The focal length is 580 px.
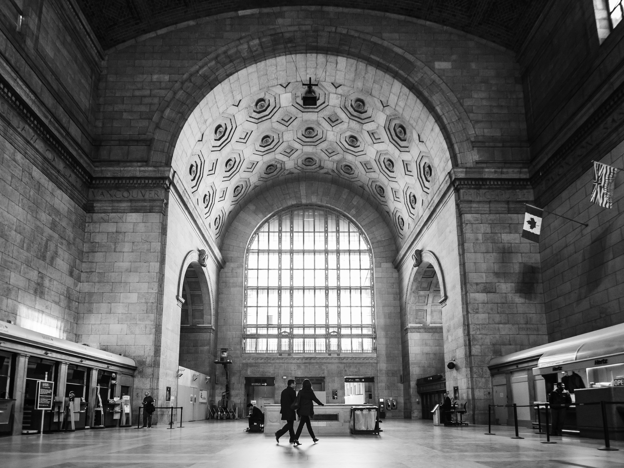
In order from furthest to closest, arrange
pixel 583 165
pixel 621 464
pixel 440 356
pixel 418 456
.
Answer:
1. pixel 440 356
2. pixel 583 165
3. pixel 418 456
4. pixel 621 464

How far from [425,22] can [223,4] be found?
24.8ft

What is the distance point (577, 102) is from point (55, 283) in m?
16.3

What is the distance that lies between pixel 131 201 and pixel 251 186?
12388 millimetres

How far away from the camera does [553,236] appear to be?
18.6 meters

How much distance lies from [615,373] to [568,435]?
5.22ft

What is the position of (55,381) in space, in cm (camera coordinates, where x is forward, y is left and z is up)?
(1435, 631, -364)

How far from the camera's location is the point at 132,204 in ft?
64.6

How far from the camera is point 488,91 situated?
21.4 meters

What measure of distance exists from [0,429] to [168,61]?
14127 mm

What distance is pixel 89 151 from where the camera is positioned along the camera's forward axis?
19.9 m

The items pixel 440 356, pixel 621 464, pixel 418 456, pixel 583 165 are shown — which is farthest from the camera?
pixel 440 356

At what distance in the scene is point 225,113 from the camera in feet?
77.4

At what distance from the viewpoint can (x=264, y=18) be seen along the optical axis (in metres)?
21.8

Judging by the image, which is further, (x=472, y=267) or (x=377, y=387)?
(x=377, y=387)

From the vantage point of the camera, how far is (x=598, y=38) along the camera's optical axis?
53.1 feet

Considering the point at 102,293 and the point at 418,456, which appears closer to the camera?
the point at 418,456

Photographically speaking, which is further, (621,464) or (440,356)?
(440,356)

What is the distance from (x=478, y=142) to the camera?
68.1 ft

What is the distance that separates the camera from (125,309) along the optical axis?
18726 mm

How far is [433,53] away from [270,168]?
11.9 meters

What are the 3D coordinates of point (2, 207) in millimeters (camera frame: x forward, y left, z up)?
(14278, 7589, 644)

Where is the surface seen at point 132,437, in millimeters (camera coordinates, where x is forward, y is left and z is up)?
(12705, 3906, -4430)
